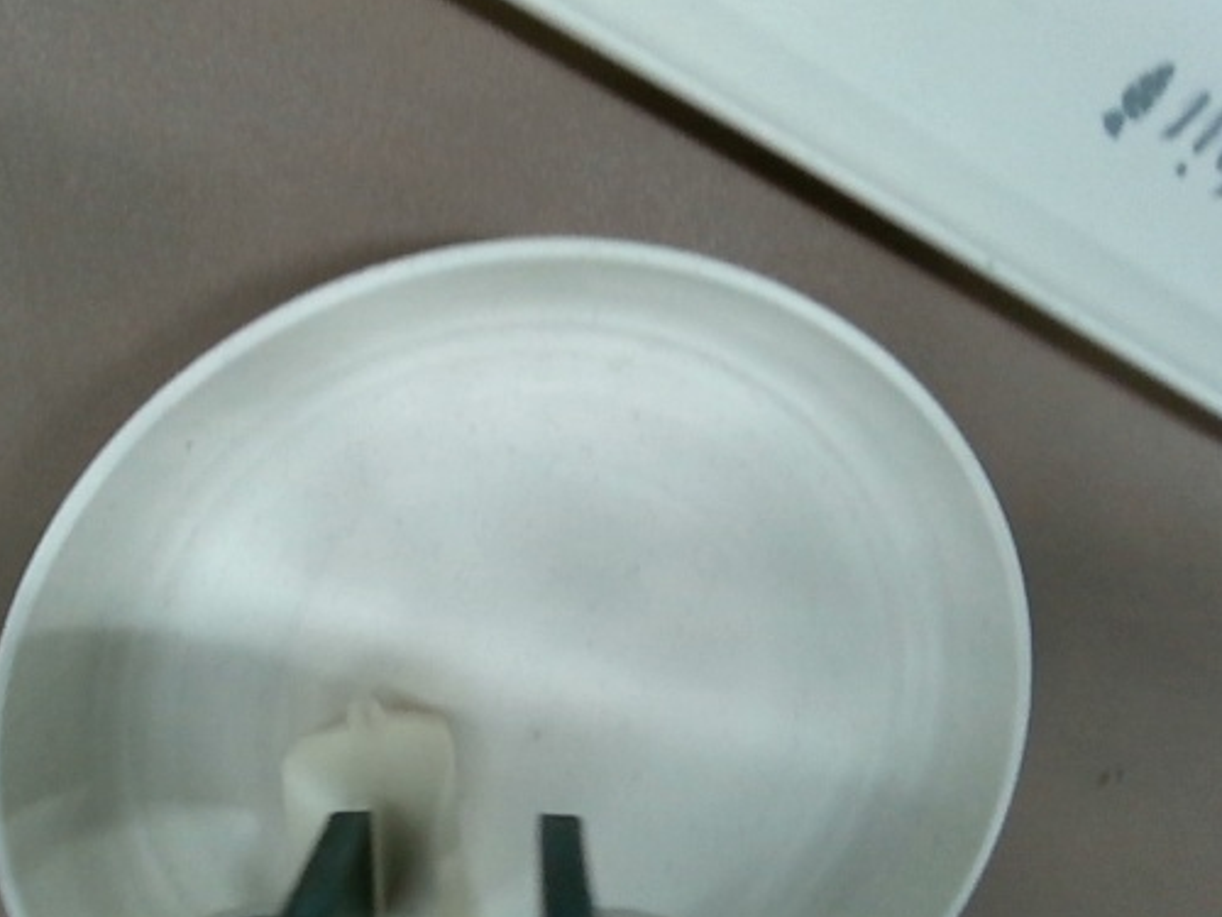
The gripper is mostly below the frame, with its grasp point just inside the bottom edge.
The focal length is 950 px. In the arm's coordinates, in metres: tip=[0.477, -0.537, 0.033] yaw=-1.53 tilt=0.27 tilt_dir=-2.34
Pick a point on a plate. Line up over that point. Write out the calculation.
Plate: at (702, 566)
Where the gripper would land: (447, 887)
Offset right in the image ≈ 0.054 m
Offset up in the image ≈ 0.051 m
Image right, in the arm's axes = (cos(yaw), sin(yaw)) = (cos(-1.53), sin(-1.53)) = (0.041, -0.999)
Image up, in the arm's axes = (-sin(yaw), cos(yaw)) = (0.999, 0.041)
Move = offset right × image right + offset up × image up = 0.054 × (0.041, -0.999) + 0.051 × (0.999, 0.041) = (0.053, -0.052) m
Goal = tip + move = (0.477, -0.537) + (0.053, -0.052) = (0.530, -0.589) m
Distance to move = √(0.053² + (-0.052)²) = 0.074 m
Lined up to begin with (within 0.02 m)? 0.074 ≥ 0.02, so no
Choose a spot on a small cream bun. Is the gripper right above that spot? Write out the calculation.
Small cream bun: at (384, 783)
Where the gripper would land: (447, 887)
Offset right in the image ≈ -0.009 m
Offset up in the image ≈ 0.016 m
Image right, in the arm's axes = (cos(yaw), sin(yaw)) = (cos(-1.53), sin(-1.53)) = (0.041, -0.999)
Image up, in the arm's axes = (-sin(yaw), cos(yaw)) = (0.999, 0.041)
Move = offset right × image right + offset up × image up = -0.009 × (0.041, -0.999) + 0.016 × (0.999, 0.041) = (0.016, 0.010) m
Goal = tip + move = (0.477, -0.537) + (0.016, 0.010) = (0.493, -0.527) m
Distance to move = √(0.016² + 0.010²) = 0.019 m
Lined up (within 0.02 m)? 0.019 < 0.02, so yes
